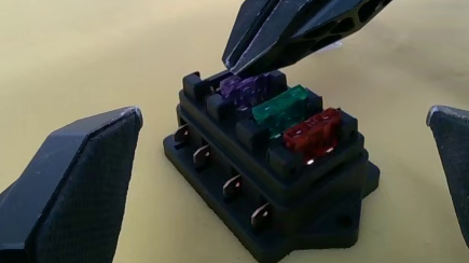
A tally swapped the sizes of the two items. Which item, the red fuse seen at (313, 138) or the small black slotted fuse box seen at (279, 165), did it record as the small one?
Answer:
The small black slotted fuse box
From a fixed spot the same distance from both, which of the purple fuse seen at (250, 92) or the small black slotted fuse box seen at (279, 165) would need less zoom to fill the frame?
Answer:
The small black slotted fuse box
